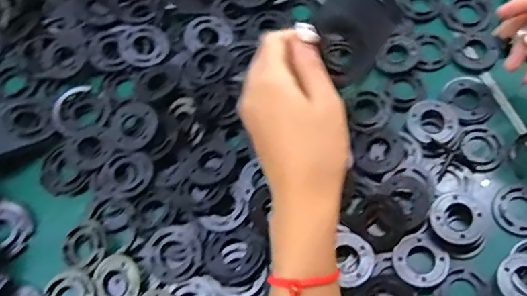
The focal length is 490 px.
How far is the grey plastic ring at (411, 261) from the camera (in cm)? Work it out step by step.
Edge pixels: (399, 242), (442, 281)
Real size ~ 4.5 cm
Size in the image = sqrt((442 - 399)**2 + (281 - 242)**2) = 58 px
Depth = focal length * real size / size in the image = 490 * 4.5 / 58 = 38.0 cm
